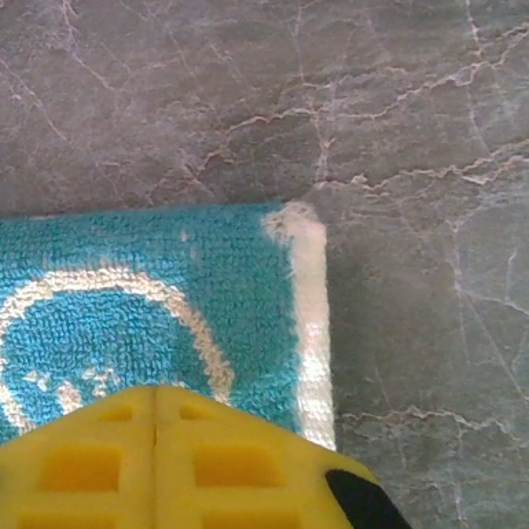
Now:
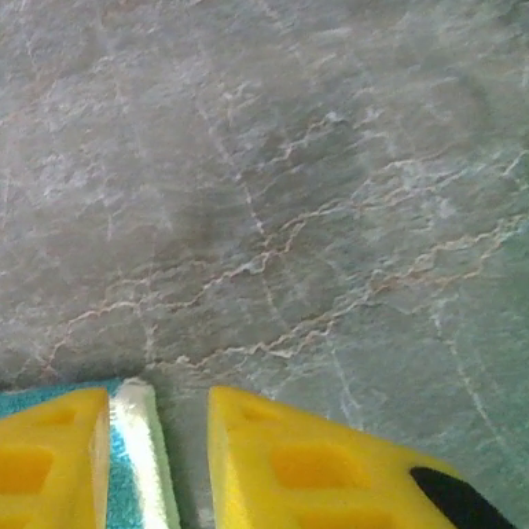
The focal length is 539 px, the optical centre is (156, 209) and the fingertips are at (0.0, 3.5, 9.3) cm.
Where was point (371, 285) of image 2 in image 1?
out of view
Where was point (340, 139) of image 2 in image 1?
out of view
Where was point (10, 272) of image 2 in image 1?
[166, 65]
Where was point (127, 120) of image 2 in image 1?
out of view
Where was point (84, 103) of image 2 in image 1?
out of view
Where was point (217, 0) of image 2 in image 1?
out of view
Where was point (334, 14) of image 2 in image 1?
out of view
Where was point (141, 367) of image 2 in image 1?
[308, 186]
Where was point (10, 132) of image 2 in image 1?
out of view
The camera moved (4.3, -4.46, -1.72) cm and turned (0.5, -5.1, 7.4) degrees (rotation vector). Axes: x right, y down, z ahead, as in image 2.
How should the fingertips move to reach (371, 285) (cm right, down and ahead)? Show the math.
Same point in image 1: out of view, so can't triangulate
Depth by eye ≈ 11.0 cm
Right of the camera = (x - centre x) * depth / focal length = (371 - 156) * 11.0 / 539 = 4.4 cm
Down from the camera = (y - centre y) * depth / focal length = (285 - 209) * 11.0 / 539 = 1.6 cm
From the fingertips = (right, down, depth) - fingertips = (4.4, 1.6, 11.0) - (0.0, 3.5, 9.3) = (4.4, -1.9, 1.7) cm
Is that point where the fingertips would close? no
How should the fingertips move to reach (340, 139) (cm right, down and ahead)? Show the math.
Same point in image 1: out of view, so can't triangulate
Depth by eye ≈ 10.8 cm
Right of the camera = (x - centre x) * depth / focal length = (340 - 156) * 10.8 / 539 = 3.7 cm
Down from the camera = (y - centre y) * depth / focal length = (139 - 209) * 10.8 / 539 = -1.4 cm
From the fingertips = (right, down, depth) - fingertips = (3.7, -1.4, 10.8) - (0.0, 3.5, 9.3) = (3.7, -4.9, 1.5) cm
Is that point where the fingertips would close? no
